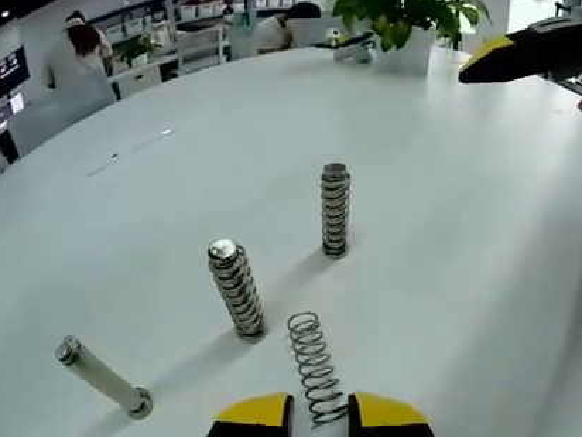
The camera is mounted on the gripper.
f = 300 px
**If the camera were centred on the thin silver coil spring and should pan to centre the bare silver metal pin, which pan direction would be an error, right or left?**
right

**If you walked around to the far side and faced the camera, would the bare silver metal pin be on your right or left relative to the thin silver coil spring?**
right

